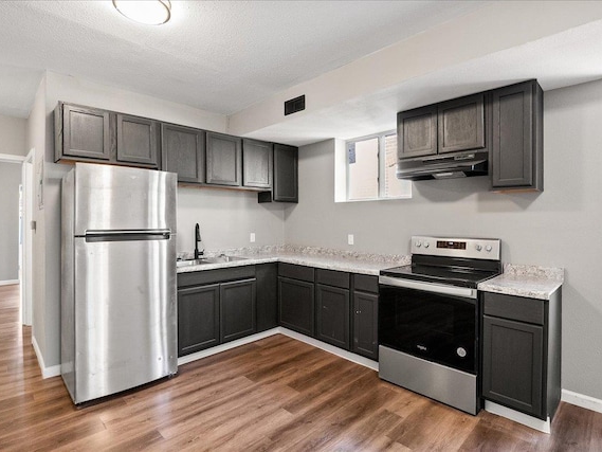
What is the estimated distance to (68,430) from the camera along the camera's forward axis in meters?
2.23

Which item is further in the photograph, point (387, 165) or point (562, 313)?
point (387, 165)

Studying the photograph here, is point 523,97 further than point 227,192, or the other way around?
point 227,192

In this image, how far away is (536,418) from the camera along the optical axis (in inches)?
84.7

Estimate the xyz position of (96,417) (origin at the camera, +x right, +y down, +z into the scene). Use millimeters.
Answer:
(-1399, 1312, 2378)

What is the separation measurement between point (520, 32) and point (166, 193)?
8.82 feet

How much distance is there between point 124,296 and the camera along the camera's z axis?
8.78 ft

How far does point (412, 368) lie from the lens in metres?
2.68

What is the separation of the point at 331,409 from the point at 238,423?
658 mm

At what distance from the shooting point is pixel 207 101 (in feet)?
12.0

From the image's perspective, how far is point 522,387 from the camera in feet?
7.17

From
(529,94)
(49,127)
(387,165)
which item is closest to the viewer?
(529,94)

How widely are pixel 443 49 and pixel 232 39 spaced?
1.43 meters

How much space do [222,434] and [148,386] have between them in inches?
38.8

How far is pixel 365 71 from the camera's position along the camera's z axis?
268 cm

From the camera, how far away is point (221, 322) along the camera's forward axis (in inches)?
137

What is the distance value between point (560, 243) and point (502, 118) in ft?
3.37

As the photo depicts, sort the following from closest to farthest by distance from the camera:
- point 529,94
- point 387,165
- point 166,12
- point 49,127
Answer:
1. point 166,12
2. point 529,94
3. point 49,127
4. point 387,165

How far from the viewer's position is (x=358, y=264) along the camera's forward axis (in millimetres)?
3508

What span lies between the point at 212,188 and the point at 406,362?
278 cm

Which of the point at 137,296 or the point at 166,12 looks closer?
the point at 166,12

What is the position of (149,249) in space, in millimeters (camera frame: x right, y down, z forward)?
(-1224, 188, 2801)

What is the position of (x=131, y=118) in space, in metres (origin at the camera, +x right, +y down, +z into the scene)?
(-1.55, -0.99, 3.17)
